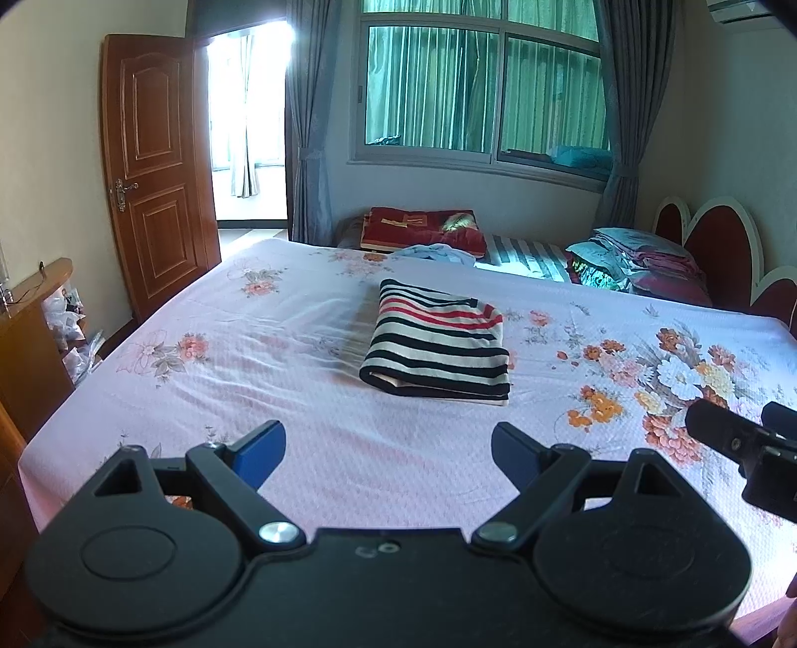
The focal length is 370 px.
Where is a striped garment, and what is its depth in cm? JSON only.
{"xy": [437, 342], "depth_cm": 57.9}
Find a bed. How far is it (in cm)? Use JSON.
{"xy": [348, 448], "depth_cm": 44.7}
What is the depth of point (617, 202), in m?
1.900
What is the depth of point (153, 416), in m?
0.442
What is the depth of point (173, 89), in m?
1.751
